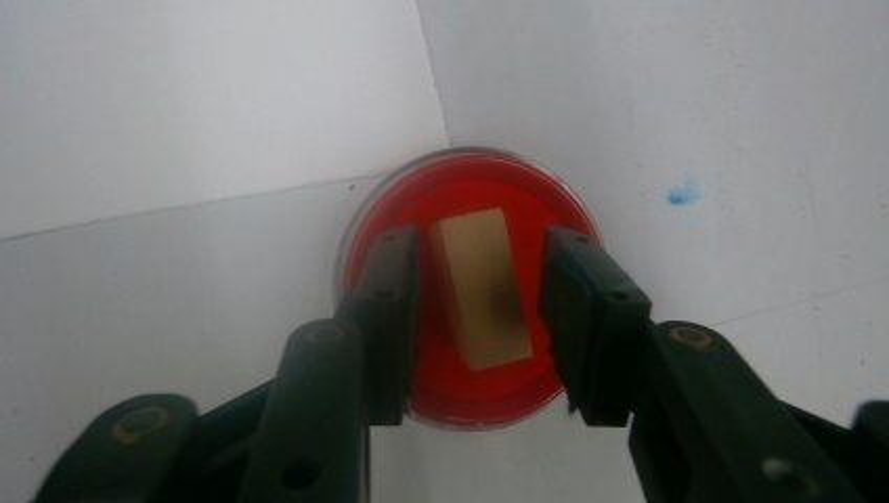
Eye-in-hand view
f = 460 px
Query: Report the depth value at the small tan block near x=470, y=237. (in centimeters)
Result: 9.8
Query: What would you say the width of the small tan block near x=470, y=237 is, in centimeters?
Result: 1.6
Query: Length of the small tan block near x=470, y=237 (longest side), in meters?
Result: 0.033
